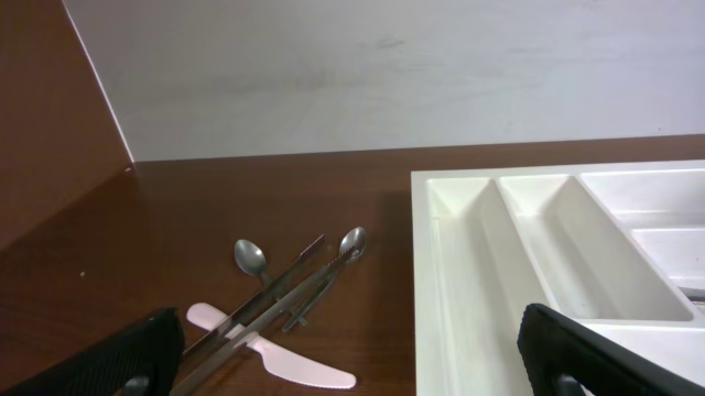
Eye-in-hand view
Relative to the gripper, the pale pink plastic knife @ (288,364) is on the left.
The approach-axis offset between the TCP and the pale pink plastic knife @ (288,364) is five inches.
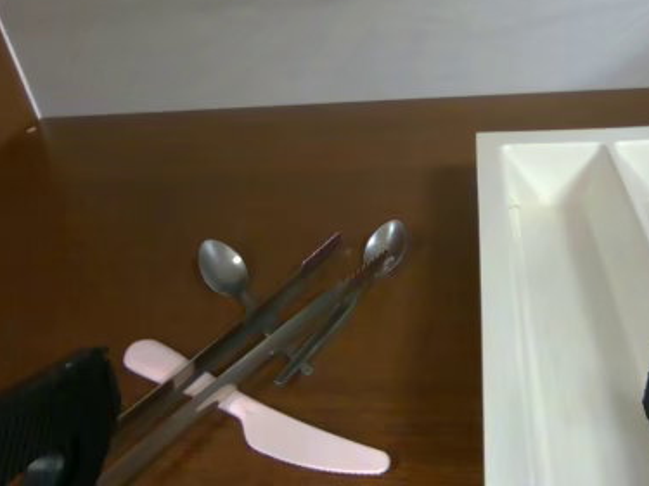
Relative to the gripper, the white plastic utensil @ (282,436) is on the left.
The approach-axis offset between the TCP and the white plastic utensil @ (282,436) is five inches.
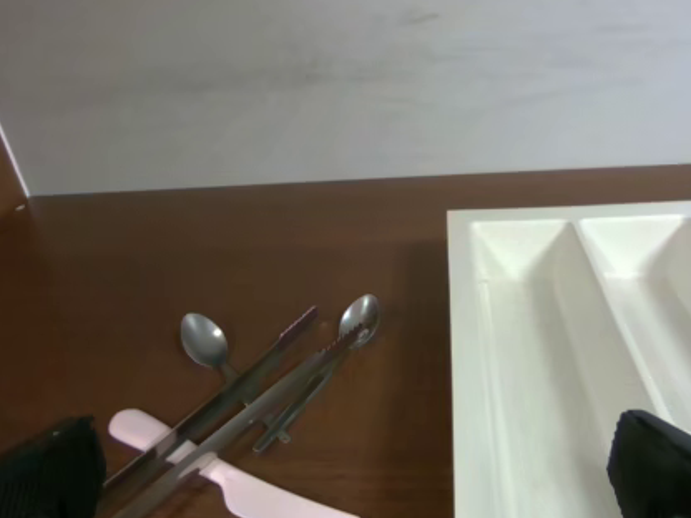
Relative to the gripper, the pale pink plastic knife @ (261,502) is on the left.
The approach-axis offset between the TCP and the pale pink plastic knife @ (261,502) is five inches.
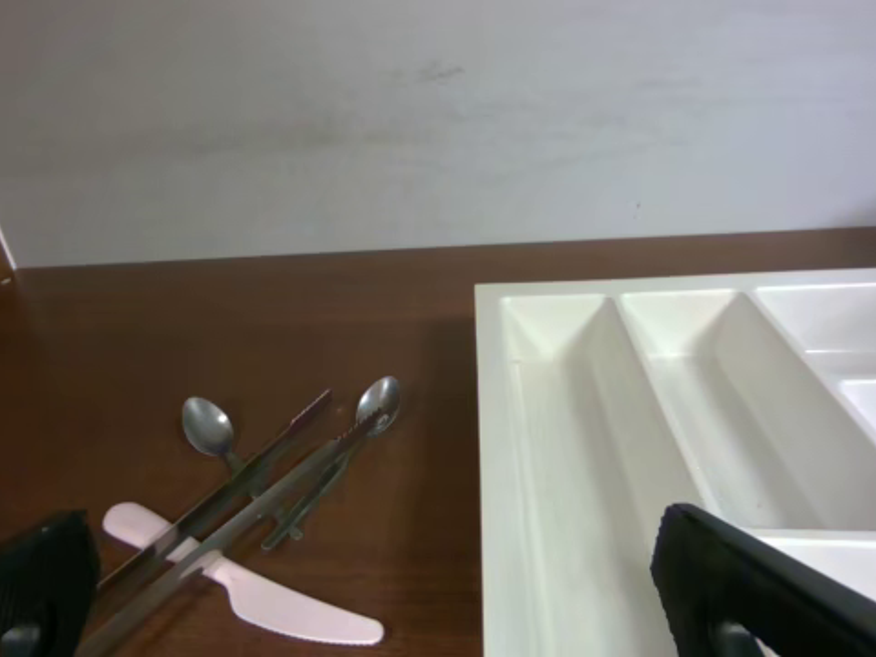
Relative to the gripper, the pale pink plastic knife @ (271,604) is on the left.
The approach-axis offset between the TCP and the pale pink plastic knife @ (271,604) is five inches.
